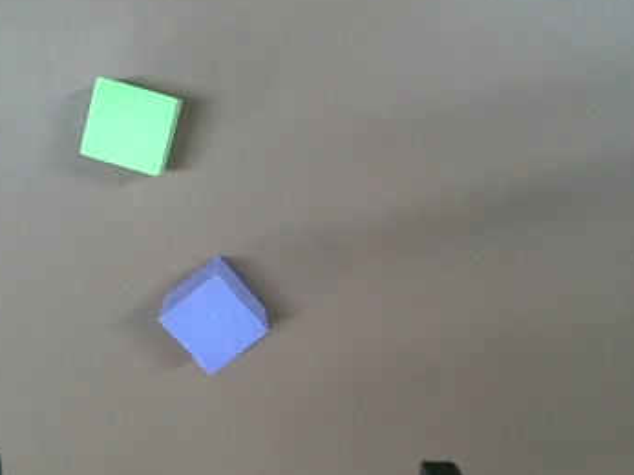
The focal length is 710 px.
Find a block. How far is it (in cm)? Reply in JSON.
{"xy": [130, 128], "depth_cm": 51.7}
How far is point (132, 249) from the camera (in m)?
0.598
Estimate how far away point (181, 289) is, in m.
0.580
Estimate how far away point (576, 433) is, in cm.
64.3
